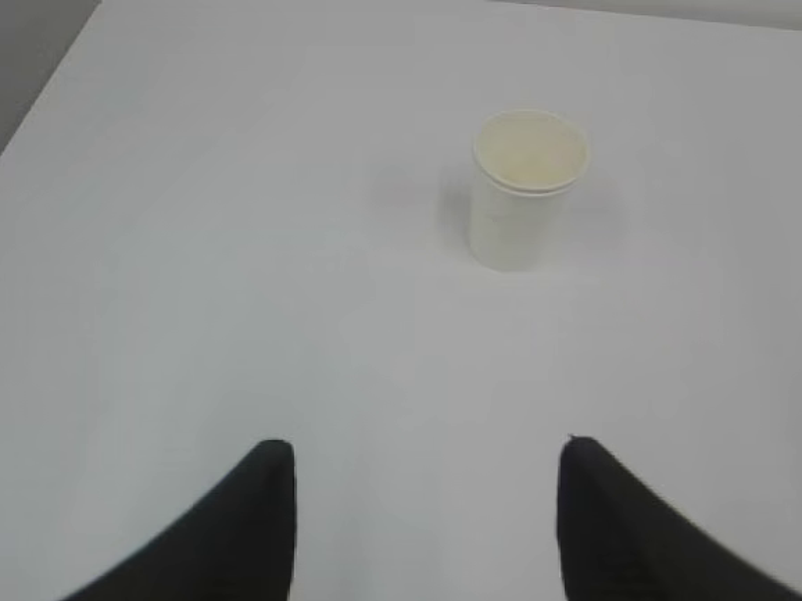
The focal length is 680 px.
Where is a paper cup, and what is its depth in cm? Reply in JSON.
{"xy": [530, 153], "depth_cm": 45.2}
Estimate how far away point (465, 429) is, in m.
0.385
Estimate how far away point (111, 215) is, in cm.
46.6
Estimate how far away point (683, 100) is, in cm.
59.1
